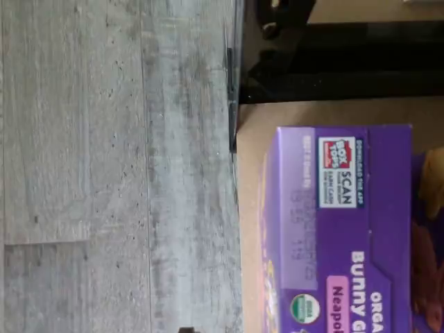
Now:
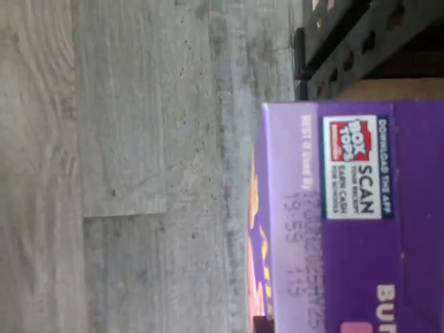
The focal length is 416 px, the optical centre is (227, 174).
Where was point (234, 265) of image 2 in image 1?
[160, 296]
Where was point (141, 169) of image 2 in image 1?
[65, 194]
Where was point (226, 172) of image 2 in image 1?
[155, 196]
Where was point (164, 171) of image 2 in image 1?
[90, 196]
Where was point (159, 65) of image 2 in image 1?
[88, 86]
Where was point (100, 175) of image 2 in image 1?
[23, 200]
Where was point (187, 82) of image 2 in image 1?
[117, 104]
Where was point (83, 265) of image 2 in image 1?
[3, 294]
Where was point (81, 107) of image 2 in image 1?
[7, 130]
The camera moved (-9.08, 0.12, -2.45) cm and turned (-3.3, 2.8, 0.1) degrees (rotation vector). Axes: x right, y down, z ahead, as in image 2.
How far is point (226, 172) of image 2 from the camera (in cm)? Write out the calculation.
Same point in image 1: (155, 196)
Lens distortion: small
Corrected for the turn = (155, 196) rotated by (3.3, -2.8, -0.1) degrees = (134, 172)
Parallax in x = 134 − 226 = -92 px
Pixels from centre = 134 − 227 = -93 px
Depth = (focal length × move right − pixels from centre × move ahead) ÷ parallax = (416 × (-9.08) − (-93) × (-2.45)) ÷ (-92) = (-3777.28 − 227.85) ÷ (-92) = -4005.13 ÷ (-92) = 43.5 cm
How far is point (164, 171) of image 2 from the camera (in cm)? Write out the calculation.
Same point in image 1: (90, 196)
Lens distortion: small
Corrected for the turn = (90, 196) rotated by (3.3, -2.8, -0.1) degrees = (67, 172)
Parallax in x = 67 − 164 = -97 px
Pixels from centre = 67 − 227 = -160 px
Depth = (focal length × move right − pixels from centre × move ahead) ÷ parallax = (416 × (-9.08) − (-160) × (-2.45)) ÷ (-97) = (-3777.28 − 392) ÷ (-97) = -4169.28 ÷ (-97) = 43.0 cm
